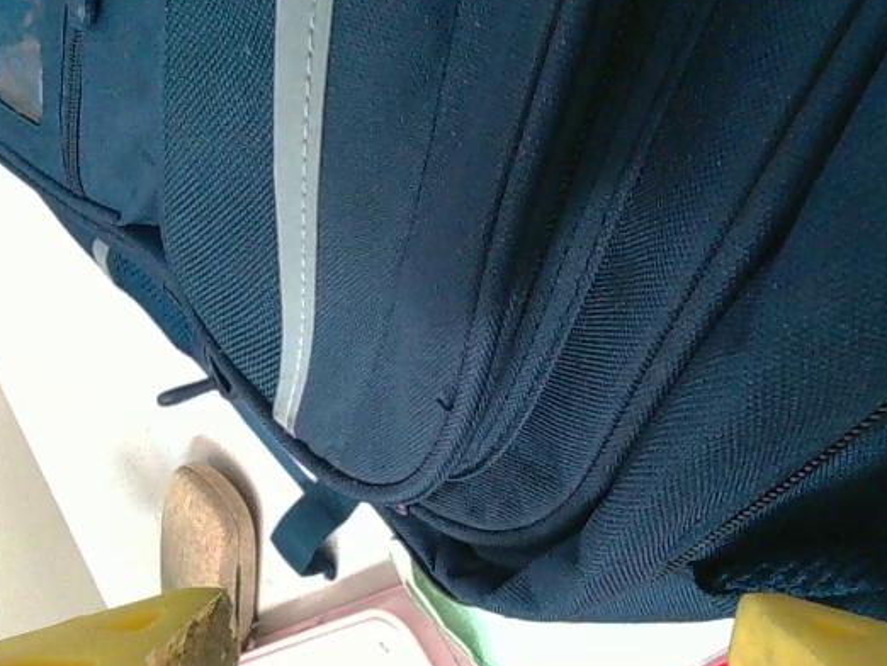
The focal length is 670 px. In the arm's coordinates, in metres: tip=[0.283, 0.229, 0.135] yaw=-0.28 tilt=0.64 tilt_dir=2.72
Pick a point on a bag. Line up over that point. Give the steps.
Bag: at (600, 167)
Spot straight below the gripper: (620, 493)
Error right in the picture ≈ -0.008 m
Error up in the picture ≈ 0.059 m
Picture right, in the arm's axes = (cos(yaw), sin(yaw)) = (cos(-0.28), sin(-0.28)) = (0.961, -0.276)
Picture up, in the arm's axes = (-sin(yaw), cos(yaw)) = (0.276, 0.961)
Move = error right · picture right + error up · picture up = -0.008 · (0.961, -0.276) + 0.059 · (0.276, 0.961) = (0.009, 0.059) m
Goal = tip + move = (0.283, 0.229) + (0.009, 0.059) = (0.292, 0.288) m
Distance to move = √(0.009² + 0.059²) = 0.060 m
Lined up already (within 0.02 m)? 0.060 ≥ 0.02, so no
